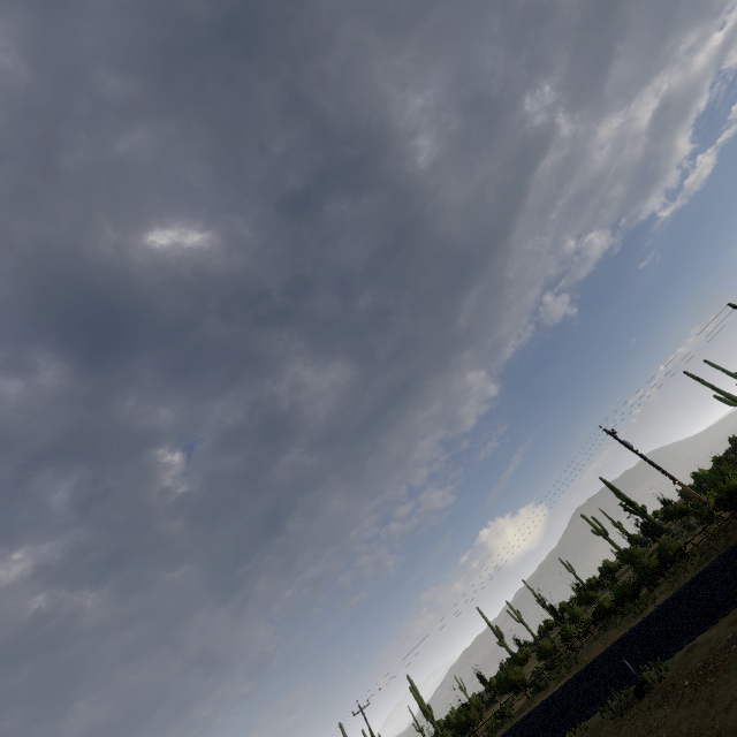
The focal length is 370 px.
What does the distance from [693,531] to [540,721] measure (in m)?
21.1

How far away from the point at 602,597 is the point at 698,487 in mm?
17413

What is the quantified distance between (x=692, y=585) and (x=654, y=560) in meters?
7.89

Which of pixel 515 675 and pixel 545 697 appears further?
pixel 515 675

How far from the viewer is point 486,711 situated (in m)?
42.6

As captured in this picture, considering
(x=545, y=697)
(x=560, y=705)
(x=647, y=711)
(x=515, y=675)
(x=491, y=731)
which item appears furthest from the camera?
(x=515, y=675)

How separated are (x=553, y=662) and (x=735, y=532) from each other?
56.1 feet

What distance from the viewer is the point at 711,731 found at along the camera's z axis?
8.36 metres

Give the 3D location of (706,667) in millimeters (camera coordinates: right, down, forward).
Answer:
(9724, 8597, 10602)

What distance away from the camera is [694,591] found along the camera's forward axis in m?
16.9

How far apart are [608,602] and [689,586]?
1085 centimetres

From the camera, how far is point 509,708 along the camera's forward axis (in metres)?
28.0

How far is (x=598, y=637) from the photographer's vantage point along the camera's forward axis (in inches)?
1017

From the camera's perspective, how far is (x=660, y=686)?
12.0 meters

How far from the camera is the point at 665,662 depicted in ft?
43.1

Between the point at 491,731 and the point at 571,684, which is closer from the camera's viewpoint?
the point at 571,684

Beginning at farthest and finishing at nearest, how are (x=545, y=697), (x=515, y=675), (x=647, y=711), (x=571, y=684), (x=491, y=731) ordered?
(x=515, y=675) > (x=491, y=731) > (x=545, y=697) > (x=571, y=684) > (x=647, y=711)

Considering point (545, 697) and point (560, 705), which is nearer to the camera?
point (560, 705)

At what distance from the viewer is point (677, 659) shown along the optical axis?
1255 centimetres

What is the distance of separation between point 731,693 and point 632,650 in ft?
34.2

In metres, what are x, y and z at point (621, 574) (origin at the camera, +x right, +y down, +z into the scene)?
(31.94, 25.97, 46.56)

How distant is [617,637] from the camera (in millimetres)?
21812

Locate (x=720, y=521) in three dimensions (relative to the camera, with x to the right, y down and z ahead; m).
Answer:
(20.56, 8.92, 21.53)
